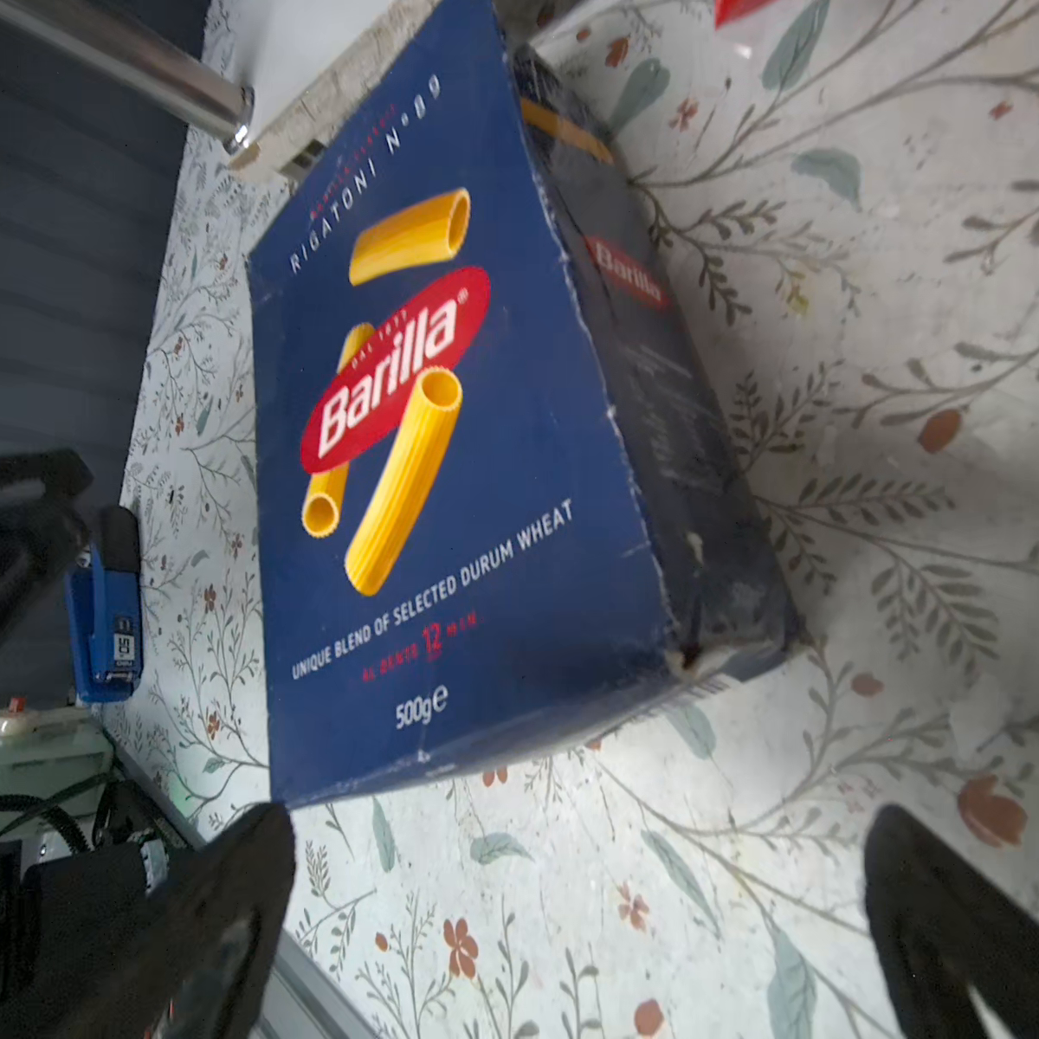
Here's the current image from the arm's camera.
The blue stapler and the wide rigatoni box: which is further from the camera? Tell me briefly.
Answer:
I think the blue stapler.
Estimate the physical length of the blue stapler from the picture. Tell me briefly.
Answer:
close to 0.146 meters
